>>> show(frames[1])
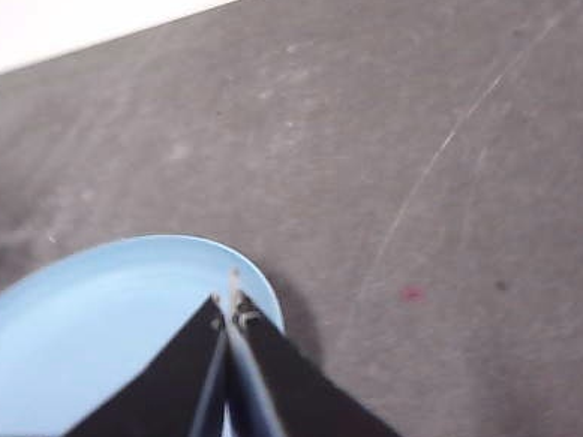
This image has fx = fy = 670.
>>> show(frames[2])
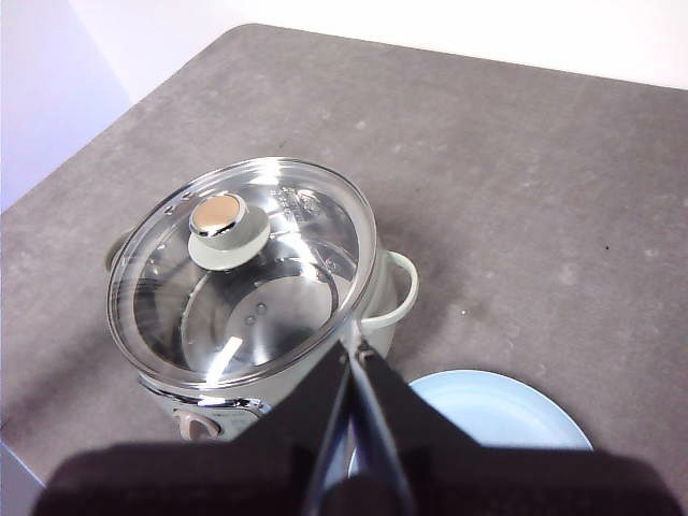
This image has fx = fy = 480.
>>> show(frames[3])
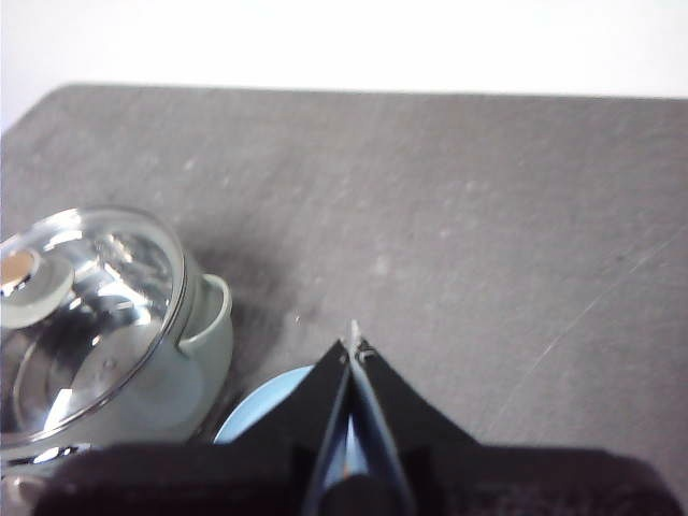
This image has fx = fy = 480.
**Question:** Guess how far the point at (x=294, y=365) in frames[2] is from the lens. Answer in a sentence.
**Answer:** The camera is 31.7 centimeters from the point at (x=294, y=365) in frames[2].

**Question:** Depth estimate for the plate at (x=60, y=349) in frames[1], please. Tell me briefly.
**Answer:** Roughly 32.0 centimeters from the viewpoint.

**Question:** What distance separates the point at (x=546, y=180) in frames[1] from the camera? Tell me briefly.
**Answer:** Looks like 31.3 centimeters.

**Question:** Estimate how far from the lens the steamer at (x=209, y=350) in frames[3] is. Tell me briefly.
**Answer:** Estimated at 37.9 centimeters.

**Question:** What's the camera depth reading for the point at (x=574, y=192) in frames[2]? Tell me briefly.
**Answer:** Around 53.2 centimeters.

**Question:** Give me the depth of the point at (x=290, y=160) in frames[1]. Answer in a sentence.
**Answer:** The point at (x=290, y=160) in frames[1] sits about 39.4 centimeters away.

